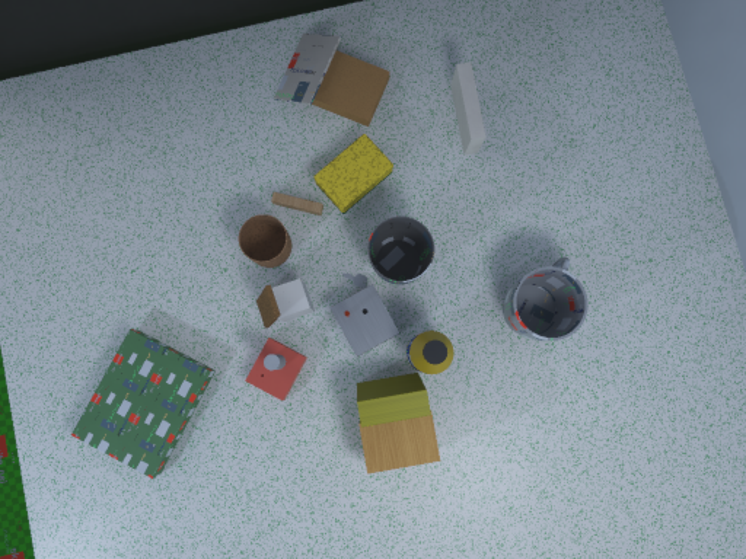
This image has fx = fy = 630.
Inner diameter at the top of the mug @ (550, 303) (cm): 9
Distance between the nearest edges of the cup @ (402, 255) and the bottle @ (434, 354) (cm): 7
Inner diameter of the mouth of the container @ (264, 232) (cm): 6
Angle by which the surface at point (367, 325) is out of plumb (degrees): 90
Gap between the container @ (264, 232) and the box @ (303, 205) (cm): 3
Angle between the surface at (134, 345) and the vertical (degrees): 90
